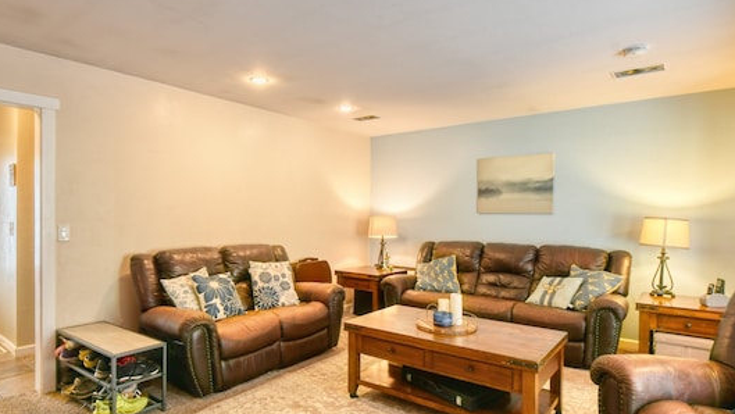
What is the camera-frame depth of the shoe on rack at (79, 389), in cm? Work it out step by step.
Opposite edges: (64, 386), (96, 391)
Actual span across the view ≈ 22.2 cm
Span in pixels = √((96 − 64)² + (391 − 386)²) = 32 px
Focal length ≈ 440 px
Distance from the camera = focal length × actual span ÷ span in pixels = 440 × 22.2 ÷ 32 = 305.2 cm
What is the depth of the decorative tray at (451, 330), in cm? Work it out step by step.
Opposite edges: (416, 327), (477, 325)
Actual span across the view ≈ 39.8 cm
Span in pixels = √((477 − 416)² + (327 − 325)²) = 61 px
Distance from the camera = focal length × actual span ÷ span in pixels = 440 × 39.8 ÷ 61 = 287.1 cm
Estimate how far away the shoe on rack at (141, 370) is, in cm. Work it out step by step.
Opposite edges: (117, 373), (160, 366)
Actual span across the view ≈ 28.4 cm
Span in pixels = √((160 − 117)² + (373 − 366)²) = 44 px
Distance from the camera = focal length × actual span ÷ span in pixels = 440 × 28.4 ÷ 44 = 284.0 cm
